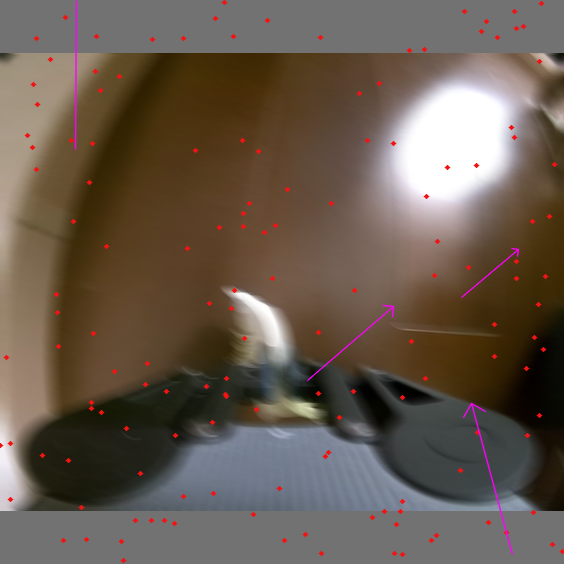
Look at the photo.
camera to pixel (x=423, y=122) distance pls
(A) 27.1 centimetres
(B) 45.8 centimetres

(A)

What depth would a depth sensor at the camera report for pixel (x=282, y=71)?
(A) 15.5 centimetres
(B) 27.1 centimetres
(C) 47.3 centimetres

(B)

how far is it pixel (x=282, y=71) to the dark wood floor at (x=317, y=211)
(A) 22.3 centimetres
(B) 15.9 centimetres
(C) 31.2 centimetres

(A)

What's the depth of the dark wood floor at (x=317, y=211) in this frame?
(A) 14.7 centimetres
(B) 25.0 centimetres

(B)

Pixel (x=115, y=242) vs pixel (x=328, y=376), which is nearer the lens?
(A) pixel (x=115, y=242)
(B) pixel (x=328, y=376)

(B)

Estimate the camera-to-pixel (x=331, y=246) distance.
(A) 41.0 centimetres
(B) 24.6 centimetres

(B)

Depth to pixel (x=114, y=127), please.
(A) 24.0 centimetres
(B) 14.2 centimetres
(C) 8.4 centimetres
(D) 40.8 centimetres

(A)

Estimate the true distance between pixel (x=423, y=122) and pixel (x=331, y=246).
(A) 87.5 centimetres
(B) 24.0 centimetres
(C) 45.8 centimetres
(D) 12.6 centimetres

(B)

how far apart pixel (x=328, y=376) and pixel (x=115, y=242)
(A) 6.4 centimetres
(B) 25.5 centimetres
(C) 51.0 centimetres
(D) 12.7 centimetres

(B)

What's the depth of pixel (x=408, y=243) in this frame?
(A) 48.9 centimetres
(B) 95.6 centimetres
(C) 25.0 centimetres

(C)

